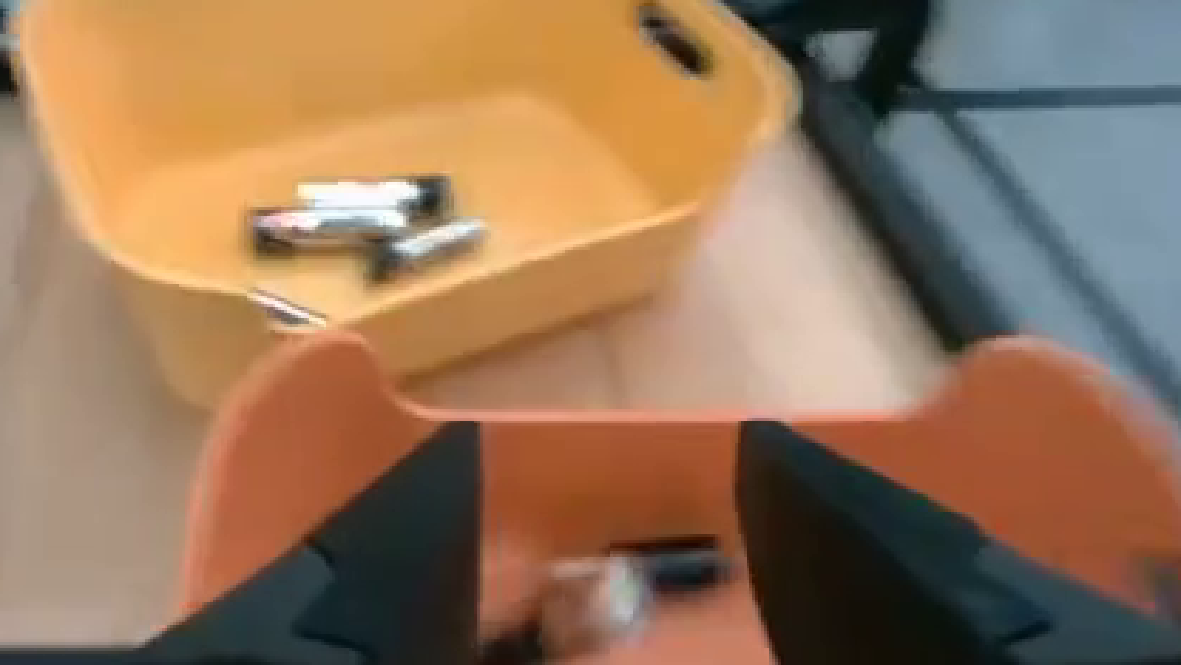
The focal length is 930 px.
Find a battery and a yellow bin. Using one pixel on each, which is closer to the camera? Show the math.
Battery: pixel (606, 589), depth ≈ 22.4 cm
Yellow bin: pixel (381, 100), depth ≈ 35.2 cm
Depths: 22.4 < 35.2
Closer to the camera: battery
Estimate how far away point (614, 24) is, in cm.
33.4
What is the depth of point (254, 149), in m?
0.331
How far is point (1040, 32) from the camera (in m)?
2.285
